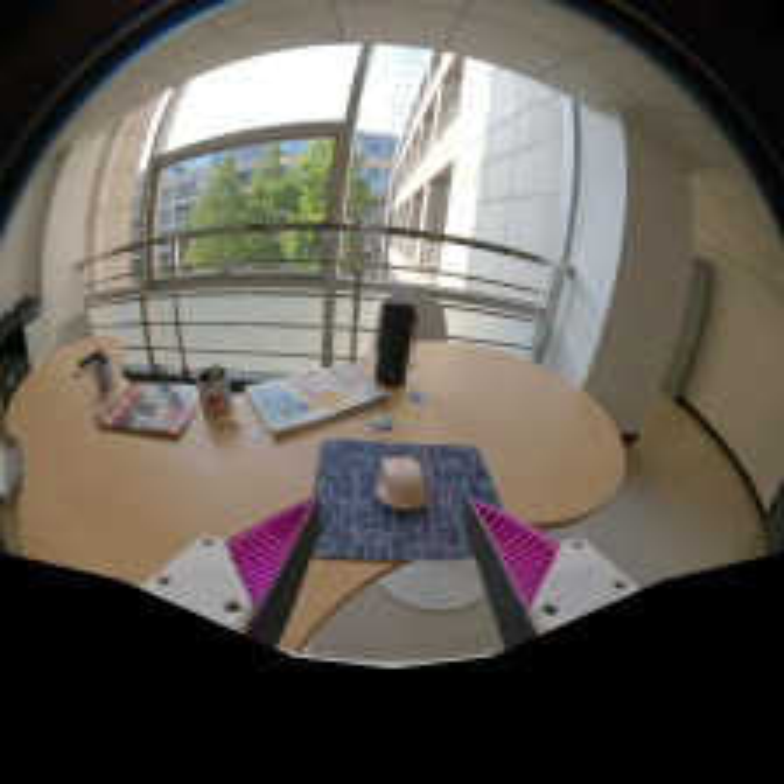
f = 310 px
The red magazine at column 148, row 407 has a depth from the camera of 0.543 metres.
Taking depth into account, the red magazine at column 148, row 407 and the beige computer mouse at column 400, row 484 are 0.600 metres apart.
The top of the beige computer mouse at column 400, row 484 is 0.052 metres above the table.
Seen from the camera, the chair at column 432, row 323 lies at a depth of 1.526 metres.
